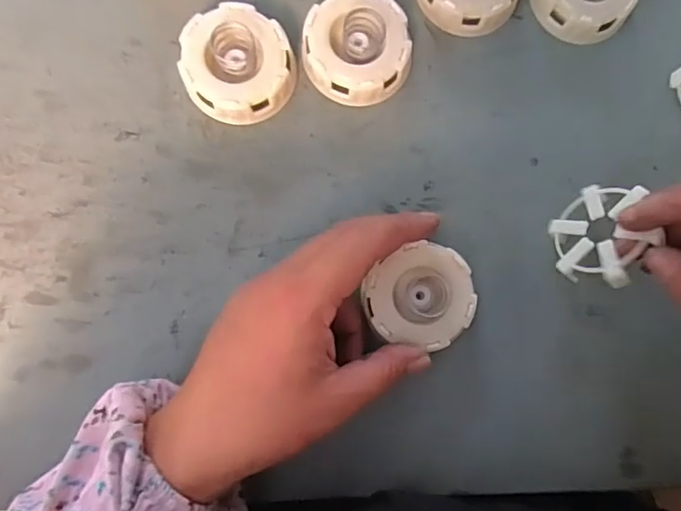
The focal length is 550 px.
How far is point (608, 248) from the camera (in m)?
0.298
